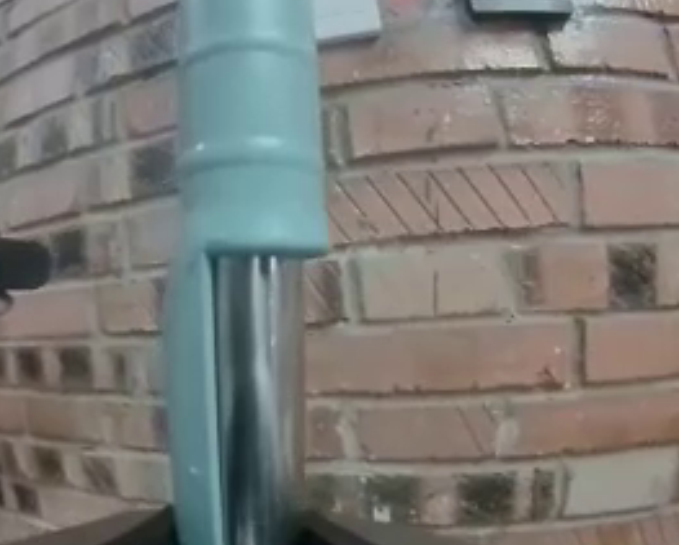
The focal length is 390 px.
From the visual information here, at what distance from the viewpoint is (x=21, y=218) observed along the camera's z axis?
0.331 metres

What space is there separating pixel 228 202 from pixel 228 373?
0.034 metres

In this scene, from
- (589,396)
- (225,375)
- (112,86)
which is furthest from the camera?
(112,86)

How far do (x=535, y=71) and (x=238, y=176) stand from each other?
1.039 ft

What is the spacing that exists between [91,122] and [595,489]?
57.3cm

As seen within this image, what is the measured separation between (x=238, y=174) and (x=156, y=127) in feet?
0.994

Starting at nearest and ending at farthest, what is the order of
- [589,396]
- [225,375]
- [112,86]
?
[225,375] → [589,396] → [112,86]

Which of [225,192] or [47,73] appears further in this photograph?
[47,73]

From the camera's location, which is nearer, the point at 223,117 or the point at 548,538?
the point at 223,117

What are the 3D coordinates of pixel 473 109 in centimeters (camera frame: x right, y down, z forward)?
(10.6, -12.5, 30.0)

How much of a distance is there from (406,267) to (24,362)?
0.410 metres

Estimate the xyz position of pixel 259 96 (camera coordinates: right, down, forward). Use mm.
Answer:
(-15, -36, 77)

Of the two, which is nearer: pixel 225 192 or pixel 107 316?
pixel 225 192

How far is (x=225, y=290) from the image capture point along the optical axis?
0.246 ft

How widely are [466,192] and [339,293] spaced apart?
0.123 meters

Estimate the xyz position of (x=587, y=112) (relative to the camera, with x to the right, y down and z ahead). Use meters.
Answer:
(0.200, -0.128, 0.293)

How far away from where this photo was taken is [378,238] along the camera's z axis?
0.307m

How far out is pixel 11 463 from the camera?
336mm

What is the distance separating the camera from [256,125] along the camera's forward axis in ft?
0.250

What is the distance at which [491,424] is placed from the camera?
30.2 cm

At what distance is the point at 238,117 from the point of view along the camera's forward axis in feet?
0.249

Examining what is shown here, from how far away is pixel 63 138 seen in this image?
326 millimetres

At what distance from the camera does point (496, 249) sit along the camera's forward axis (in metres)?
0.301
